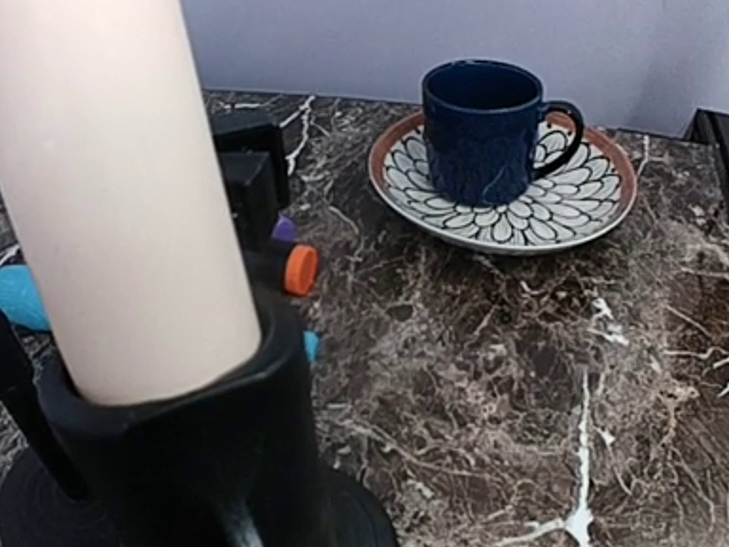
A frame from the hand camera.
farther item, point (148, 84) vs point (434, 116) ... Point (434, 116).
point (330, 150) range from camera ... 0.580m.
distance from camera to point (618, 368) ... 0.375m.
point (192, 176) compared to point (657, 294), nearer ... Point (192, 176).
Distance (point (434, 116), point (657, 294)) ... 0.199m.
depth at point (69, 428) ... 0.082m.
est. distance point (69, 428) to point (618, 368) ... 0.354m.
